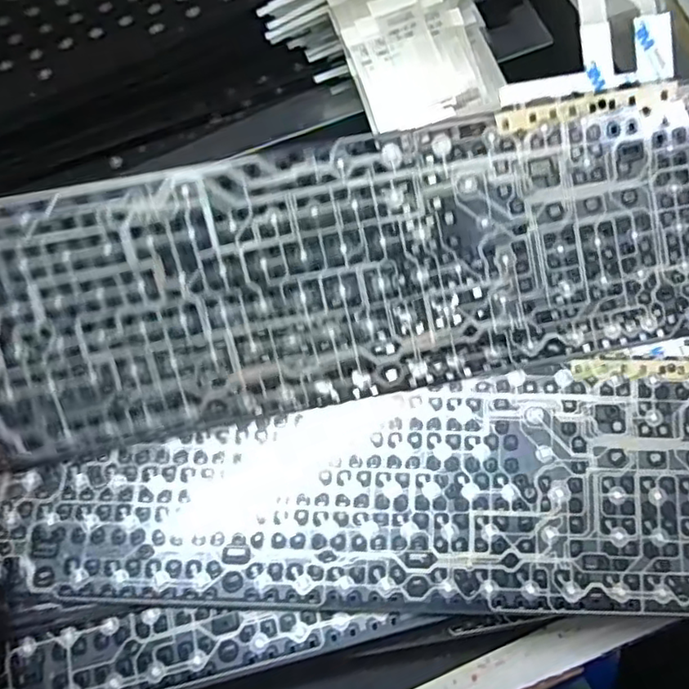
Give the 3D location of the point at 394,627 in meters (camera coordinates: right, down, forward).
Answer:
(0.024, 0.131, 0.288)

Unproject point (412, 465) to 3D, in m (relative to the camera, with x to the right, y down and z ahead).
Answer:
(0.034, 0.059, 0.305)

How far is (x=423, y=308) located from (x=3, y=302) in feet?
0.632

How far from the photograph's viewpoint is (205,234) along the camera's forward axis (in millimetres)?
314

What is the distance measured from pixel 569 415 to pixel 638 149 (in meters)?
0.133

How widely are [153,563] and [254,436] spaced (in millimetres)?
73

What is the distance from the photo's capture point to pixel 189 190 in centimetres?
31.1

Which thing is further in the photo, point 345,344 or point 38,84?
point 38,84

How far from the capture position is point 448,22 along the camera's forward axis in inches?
14.91

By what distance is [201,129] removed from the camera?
46.2 cm

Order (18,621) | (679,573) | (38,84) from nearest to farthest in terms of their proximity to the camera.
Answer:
(679,573)
(18,621)
(38,84)

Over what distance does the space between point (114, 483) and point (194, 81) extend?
0.853ft

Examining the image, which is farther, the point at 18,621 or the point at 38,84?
the point at 38,84

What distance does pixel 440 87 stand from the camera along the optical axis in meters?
0.374

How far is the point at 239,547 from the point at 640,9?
0.308 m

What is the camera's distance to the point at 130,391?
0.330 metres

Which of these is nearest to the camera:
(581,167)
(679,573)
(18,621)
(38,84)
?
(679,573)

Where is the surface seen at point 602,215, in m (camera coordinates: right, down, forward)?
(0.127, -0.063, 0.297)

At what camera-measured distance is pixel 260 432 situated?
325 mm

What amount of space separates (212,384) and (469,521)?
14.1 cm

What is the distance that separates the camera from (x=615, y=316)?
11.79 inches

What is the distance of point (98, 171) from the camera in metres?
0.462

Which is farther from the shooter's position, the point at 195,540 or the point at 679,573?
the point at 195,540
